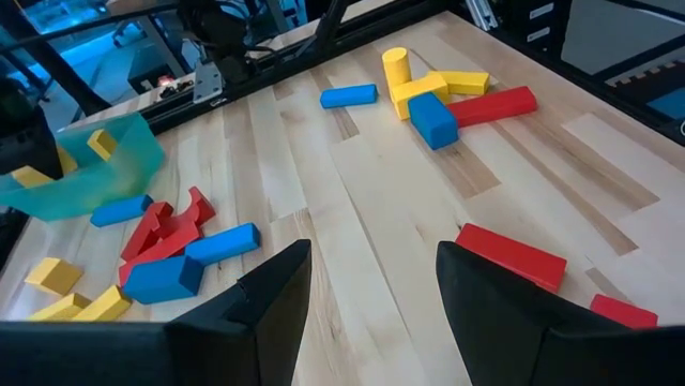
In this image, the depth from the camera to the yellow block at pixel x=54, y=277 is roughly 37 centimetres.
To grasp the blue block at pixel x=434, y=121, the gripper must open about 4 centimetres.
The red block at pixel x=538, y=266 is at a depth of 24 centimetres.
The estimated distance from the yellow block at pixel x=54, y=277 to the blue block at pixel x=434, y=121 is 43 centimetres.
